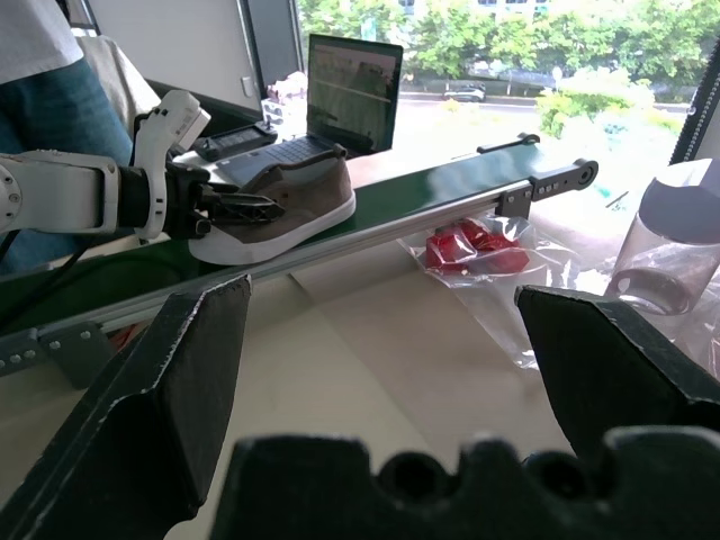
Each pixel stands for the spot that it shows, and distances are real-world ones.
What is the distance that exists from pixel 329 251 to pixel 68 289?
22.0 cm

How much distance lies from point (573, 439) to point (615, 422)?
0.014m

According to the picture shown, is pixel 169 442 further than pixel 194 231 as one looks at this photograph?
No

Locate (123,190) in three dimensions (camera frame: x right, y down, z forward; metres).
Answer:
(-0.167, -0.059, 0.319)

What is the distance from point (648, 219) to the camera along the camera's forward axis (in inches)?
12.25

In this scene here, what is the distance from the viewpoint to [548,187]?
1.558 ft

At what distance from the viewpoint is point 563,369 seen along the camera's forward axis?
84 mm

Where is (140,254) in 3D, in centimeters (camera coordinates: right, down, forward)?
(-19.1, -1.5, 39.4)

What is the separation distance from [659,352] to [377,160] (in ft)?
2.248

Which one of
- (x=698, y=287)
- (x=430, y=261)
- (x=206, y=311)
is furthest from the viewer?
(x=430, y=261)

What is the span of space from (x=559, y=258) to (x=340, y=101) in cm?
66.8

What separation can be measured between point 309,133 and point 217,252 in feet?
2.335

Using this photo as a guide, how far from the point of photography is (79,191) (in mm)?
296

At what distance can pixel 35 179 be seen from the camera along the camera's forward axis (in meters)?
0.280

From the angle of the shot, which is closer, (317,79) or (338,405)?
(338,405)

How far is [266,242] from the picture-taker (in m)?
0.378

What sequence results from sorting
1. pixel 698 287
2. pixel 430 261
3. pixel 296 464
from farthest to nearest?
1. pixel 430 261
2. pixel 698 287
3. pixel 296 464

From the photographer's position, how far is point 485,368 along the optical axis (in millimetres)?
366

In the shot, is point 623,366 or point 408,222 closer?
point 623,366

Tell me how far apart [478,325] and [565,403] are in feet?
1.093

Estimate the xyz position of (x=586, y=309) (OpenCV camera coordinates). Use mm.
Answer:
(40, 7, 76)

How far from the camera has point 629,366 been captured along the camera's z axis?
2.60 inches

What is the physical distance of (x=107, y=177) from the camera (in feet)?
1.000
